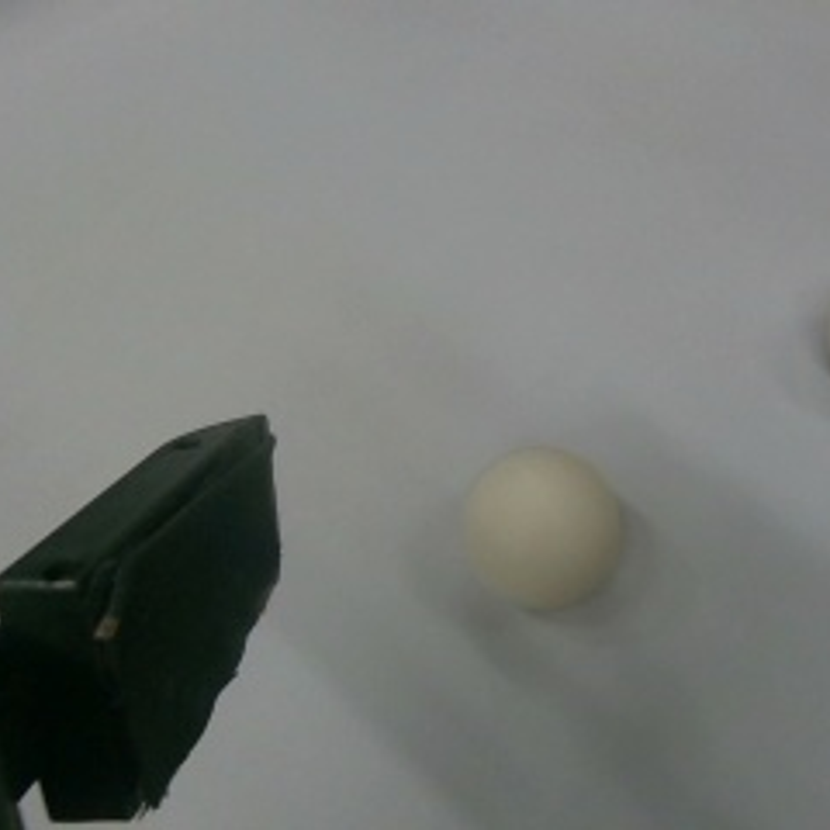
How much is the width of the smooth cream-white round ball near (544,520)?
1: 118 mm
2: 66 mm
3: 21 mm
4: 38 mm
4
